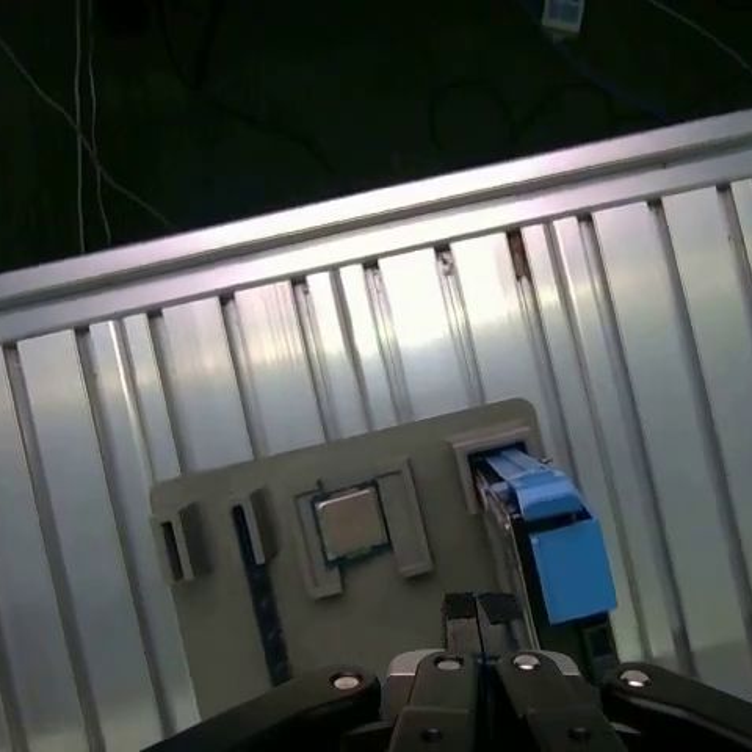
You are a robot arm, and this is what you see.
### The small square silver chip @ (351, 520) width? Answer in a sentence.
The breadth of the small square silver chip @ (351, 520) is about 32 mm.

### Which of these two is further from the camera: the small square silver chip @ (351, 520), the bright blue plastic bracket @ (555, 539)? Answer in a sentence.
Comparing how far the small square silver chip @ (351, 520) and the bright blue plastic bracket @ (555, 539) are from the camera, the farther is the small square silver chip.

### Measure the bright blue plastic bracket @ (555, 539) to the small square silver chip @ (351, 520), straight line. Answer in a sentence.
The vector from the bright blue plastic bracket @ (555, 539) to the small square silver chip @ (351, 520) has a length of 161 mm.

